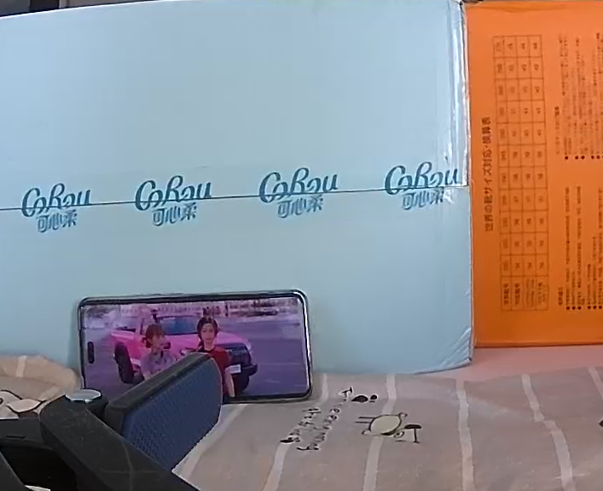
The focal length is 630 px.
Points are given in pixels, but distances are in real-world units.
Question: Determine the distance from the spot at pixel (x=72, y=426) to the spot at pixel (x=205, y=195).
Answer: 0.353 m or so.

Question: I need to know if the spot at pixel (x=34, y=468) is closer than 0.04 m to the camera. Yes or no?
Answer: No.

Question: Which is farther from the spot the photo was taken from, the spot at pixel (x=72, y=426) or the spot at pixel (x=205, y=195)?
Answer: The farther one is the spot at pixel (x=205, y=195).

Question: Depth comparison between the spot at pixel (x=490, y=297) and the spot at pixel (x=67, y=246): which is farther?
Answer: The spot at pixel (x=490, y=297).

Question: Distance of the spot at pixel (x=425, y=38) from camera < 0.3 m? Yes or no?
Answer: No.

